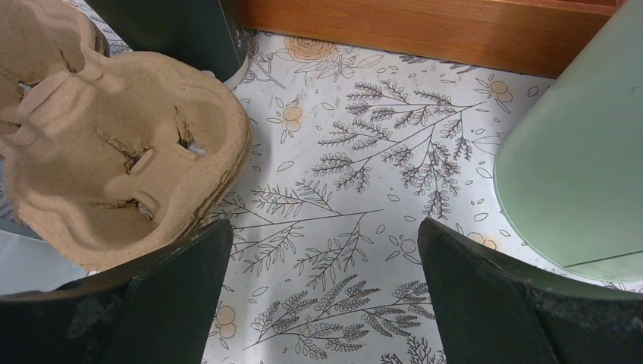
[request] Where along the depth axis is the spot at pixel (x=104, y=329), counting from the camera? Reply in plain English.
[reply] Its depth is about 6.6 cm.
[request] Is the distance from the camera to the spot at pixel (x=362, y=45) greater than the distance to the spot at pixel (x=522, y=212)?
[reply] Yes.
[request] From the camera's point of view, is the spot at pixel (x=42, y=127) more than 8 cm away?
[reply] Yes.
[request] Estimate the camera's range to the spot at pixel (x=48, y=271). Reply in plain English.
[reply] I'd estimate 18.9 cm.
